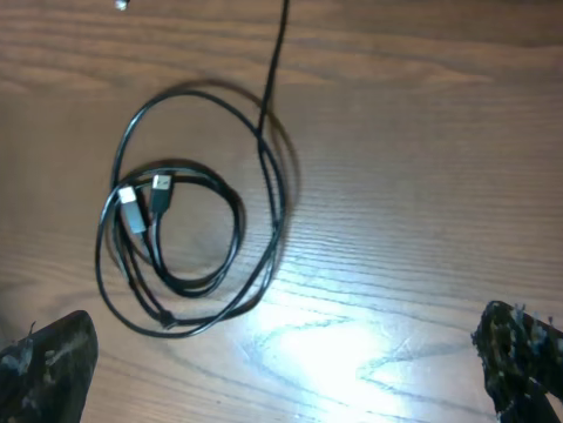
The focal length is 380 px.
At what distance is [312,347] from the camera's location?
31.2 cm

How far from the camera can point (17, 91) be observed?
0.34m

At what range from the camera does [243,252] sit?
313 millimetres

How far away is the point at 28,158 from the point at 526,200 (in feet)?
1.35

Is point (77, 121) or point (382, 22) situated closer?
point (382, 22)

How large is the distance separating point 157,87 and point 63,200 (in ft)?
0.46

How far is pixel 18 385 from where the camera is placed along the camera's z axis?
2.63 inches

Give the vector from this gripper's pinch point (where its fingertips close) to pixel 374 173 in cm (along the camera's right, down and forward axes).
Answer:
(6.9, -6.2, 18.2)

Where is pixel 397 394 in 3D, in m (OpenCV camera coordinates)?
(0.092, 0.145, 0.302)

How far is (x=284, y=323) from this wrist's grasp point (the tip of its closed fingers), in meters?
0.23

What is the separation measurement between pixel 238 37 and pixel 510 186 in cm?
22.0

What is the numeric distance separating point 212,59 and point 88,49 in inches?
4.46

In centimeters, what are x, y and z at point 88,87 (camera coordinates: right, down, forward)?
(-16.5, -10.6, 32.1)

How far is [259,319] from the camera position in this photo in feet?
1.05

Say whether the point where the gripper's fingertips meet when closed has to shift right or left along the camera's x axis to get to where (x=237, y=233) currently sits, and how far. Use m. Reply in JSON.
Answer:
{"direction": "left", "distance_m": 0.034}

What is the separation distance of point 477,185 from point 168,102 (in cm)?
24.1

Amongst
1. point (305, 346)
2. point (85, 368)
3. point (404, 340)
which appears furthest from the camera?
point (305, 346)

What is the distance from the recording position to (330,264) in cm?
29.7

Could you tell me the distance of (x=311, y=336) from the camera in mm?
311

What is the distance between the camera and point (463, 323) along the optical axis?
28.0cm

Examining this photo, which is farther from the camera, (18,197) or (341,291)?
(18,197)

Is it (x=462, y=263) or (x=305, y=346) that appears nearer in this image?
(x=462, y=263)

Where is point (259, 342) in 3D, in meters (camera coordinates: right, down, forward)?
(-0.018, 0.111, 0.324)

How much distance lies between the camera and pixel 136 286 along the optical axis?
344 millimetres

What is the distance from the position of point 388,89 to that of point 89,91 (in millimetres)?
246

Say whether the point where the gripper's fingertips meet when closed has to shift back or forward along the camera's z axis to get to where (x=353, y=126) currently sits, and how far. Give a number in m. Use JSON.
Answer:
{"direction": "forward", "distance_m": 0.180}

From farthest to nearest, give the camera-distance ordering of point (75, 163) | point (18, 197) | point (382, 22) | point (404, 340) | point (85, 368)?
point (18, 197) → point (75, 163) → point (404, 340) → point (382, 22) → point (85, 368)
